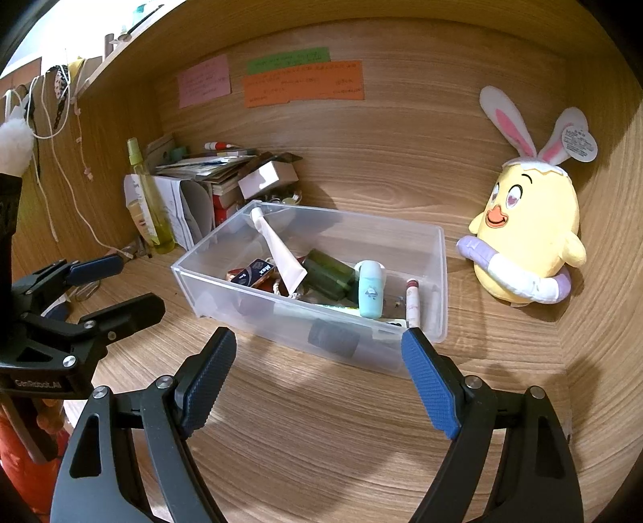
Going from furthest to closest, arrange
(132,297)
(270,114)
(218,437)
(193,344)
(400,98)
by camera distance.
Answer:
(270,114) > (132,297) > (400,98) > (193,344) > (218,437)

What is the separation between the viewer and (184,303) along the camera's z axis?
0.971 feet

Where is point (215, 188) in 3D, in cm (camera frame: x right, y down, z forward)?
(-16.2, -12.5, 36.2)

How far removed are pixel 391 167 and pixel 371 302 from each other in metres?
0.227

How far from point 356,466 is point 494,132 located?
1.364 feet

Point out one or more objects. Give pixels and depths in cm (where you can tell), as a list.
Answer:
- white tube [277, 250]: 27.5 cm
- dark packet [253, 274]: 26.9 cm
- clear plastic bin [225, 246]
- yellow-green spray bottle [149, 201]: 34.1 cm
- dark green bottle [328, 274]: 25.5 cm
- slim pinkish stick [412, 304]: 25.0 cm

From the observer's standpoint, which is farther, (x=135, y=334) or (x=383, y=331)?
(x=135, y=334)

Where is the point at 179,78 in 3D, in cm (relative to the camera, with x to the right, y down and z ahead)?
(-29.2, -40.2, 35.3)

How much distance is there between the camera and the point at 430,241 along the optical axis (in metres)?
0.275

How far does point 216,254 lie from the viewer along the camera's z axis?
11.13 inches

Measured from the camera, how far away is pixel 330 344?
204mm

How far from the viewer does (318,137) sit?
0.359 m

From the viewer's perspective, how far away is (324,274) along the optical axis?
25.5cm

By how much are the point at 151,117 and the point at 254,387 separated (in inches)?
23.50

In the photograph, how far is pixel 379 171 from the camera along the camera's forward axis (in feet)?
1.169

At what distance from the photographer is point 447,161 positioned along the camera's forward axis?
0.302 metres

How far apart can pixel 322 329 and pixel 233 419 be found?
0.114m

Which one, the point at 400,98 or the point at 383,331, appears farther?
the point at 400,98
